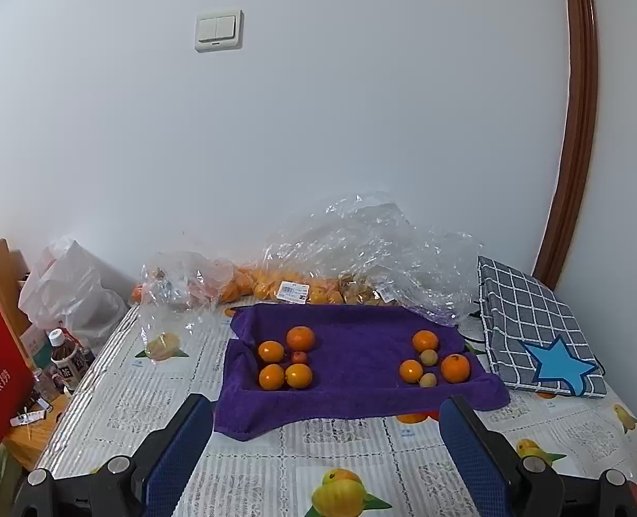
What's the front-to-back distance from the spot at pixel (84, 472) to the purple towel at (358, 366), relative to the camera?
Looks like 0.21 m.
What's the front-to-back distance from the small red fruit at (300, 356) to the spot at pixel (320, 35), relative to the camera?
Looks like 0.08 m.
What's the front-to-back distance from the spot at pixel (367, 310) to the spot at pixel (274, 247), relative to the camera?
Looks like 0.10 m.
Quick sanity check: the spot at pixel (554, 92) more than 0.2 m out from the camera?
yes
Report the point-to-point distance between the small red fruit at (300, 356) and the purple towel at (358, 366).
Close to 0.08 m.
